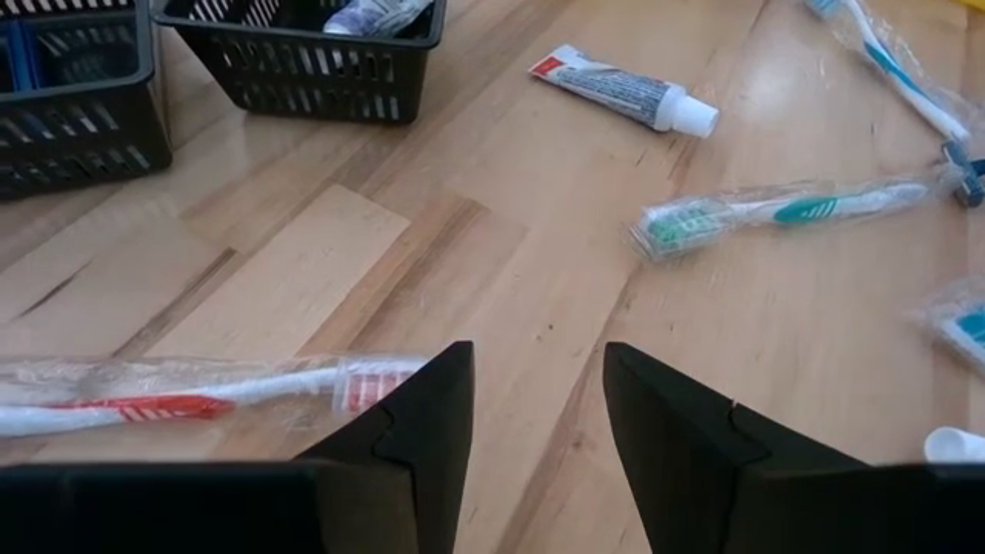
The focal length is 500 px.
**Would a move to the left bring the gripper in line with the teal toothbrush near column 768, row 214? (yes/no)**
No.

**Alignment to the red toothbrush near column 199, row 391, two components please: lateral and vertical.**
Left 4.1 inches; down 1.2 inches.

**Compute the x-y correction (gripper frame, no approach) needed to point the gripper at the toothpaste tube near column 622, row 94.**
Right 2.2 inches; up 2.3 inches.

**What's the approach distance from the fingertips to the teal toothbrush near column 768, row 214?**
5.1 inches.

**How far forward along the tool axis does the toothpaste tube near column 622, row 94 sit relative to the gripper's fingertips?**
7.1 inches.

**remaining TCP advance to the red toothbrush near column 199, row 391?**
1.5 inches.

